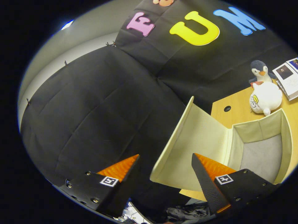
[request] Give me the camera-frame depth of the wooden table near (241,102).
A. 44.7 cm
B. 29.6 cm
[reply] A
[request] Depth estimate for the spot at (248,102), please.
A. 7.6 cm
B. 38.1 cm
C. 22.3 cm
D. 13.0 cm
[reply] B
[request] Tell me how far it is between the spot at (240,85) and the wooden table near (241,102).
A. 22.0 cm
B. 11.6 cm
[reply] A
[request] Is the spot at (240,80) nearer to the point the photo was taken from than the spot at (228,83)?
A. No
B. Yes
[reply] B
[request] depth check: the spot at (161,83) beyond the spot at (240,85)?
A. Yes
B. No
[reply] A
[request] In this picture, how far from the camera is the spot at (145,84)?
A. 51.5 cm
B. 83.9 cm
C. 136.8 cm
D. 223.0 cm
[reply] B
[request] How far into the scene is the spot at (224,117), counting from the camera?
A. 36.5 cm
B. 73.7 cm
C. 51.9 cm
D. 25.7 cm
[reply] C
